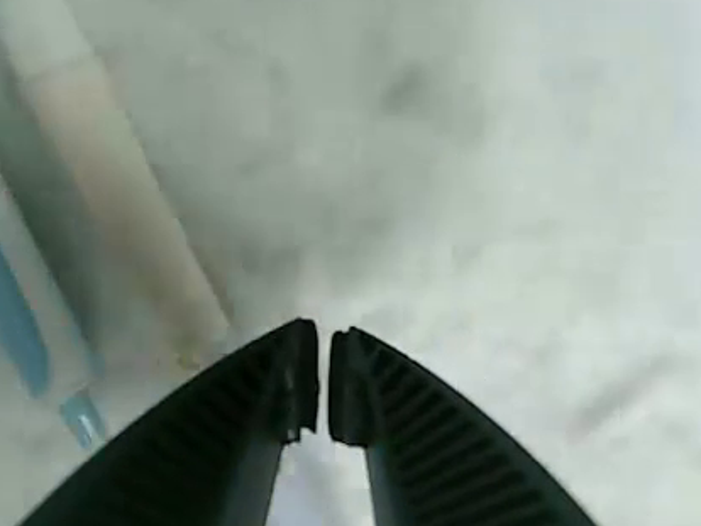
Estimate the real-world distance between the spot at pixel 312,124 and the beige pen seen at 104,161. Answer in centimetres. Answer in a sentence.
Answer:
The Euclidean distance from the spot at pixel 312,124 to the beige pen seen at 104,161 measures 3.6 centimetres.
How far away from the viewer does the beige pen seen at 104,161 sit, in centimetres? Answer in a sentence.
Answer:
From the lens, the beige pen seen at 104,161 is about 13.2 centimetres away.
Would the spot at pixel 160,38 be more than 9 centimetres from the camera in this shot? True or false?
Answer:
true
Can you estimate how far the spot at pixel 36,237 is from the spot at pixel 160,38, in centimetres? Answer in a sentence.
Answer:
Measured in 3D, the distance from the spot at pixel 160,38 to the spot at pixel 36,237 is 4.3 centimetres.
